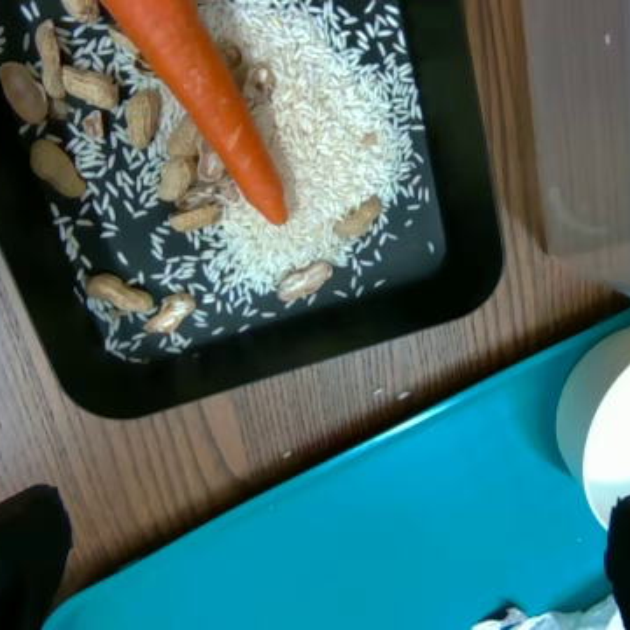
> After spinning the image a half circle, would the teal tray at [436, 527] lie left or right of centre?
Left.
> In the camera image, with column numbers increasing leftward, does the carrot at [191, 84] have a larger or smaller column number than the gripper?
Larger.
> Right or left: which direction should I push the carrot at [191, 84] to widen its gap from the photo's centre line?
Left.
